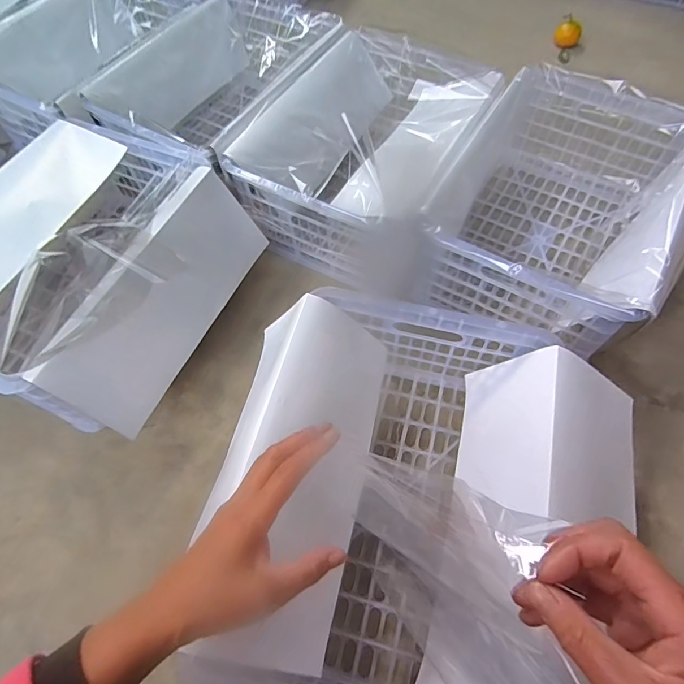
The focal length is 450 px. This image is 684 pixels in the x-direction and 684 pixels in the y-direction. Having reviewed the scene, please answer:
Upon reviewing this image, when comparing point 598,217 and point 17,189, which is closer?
point 17,189

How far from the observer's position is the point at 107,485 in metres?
0.638

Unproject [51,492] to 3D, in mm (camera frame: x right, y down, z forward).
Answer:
(-412, 213, 637)

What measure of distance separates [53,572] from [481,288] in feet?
2.258

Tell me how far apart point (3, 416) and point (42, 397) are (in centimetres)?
21.1

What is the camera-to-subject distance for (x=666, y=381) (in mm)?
673

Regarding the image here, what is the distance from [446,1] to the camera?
1.271 m

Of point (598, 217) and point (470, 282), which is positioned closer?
point (470, 282)

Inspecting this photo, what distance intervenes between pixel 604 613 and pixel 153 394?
56.4 centimetres

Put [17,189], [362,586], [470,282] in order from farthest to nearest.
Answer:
[17,189] > [470,282] > [362,586]

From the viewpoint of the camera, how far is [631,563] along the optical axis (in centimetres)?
21.7

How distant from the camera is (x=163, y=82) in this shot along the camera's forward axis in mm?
894

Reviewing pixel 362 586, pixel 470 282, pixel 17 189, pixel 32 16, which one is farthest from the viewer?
pixel 32 16

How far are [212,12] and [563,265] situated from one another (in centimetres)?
86.2

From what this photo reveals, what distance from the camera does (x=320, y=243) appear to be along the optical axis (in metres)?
0.741

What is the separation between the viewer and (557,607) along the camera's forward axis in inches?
8.89

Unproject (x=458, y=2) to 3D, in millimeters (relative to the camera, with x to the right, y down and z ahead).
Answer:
(328, -954, 1265)

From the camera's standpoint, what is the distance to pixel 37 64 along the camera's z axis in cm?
94.9

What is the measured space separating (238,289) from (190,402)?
200 mm

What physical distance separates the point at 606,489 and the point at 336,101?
73.5 centimetres

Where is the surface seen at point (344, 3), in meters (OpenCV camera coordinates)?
(0.007, -0.962, 1.277)

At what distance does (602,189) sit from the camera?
2.728 ft
